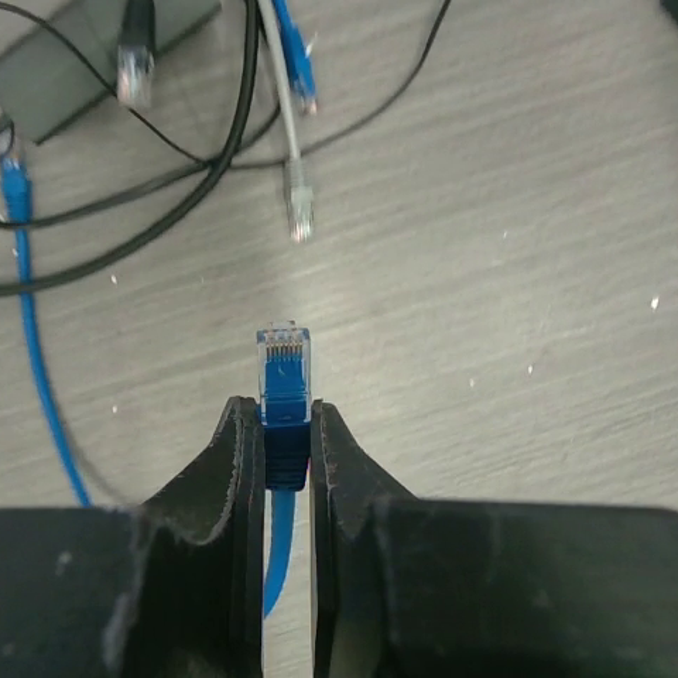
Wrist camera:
Input: Suppose a depth-based mist overlay is applied to the picture. Which of the blue plug at (x=283, y=370) or the small dark power brick at (x=79, y=64) would be hidden more by the mist?
[1] the small dark power brick
[2] the blue plug
Output: 1
Input: Which direction, right or left, must x grow across the image so that the small dark power brick at (x=79, y=64) gets a smaller x than the blue plug at (x=283, y=370)?
[1] left
[2] right
Output: 2
Input: Would a person facing the camera need to reach to their left to get the small dark power brick at (x=79, y=64)?
[1] yes
[2] no
Output: 2
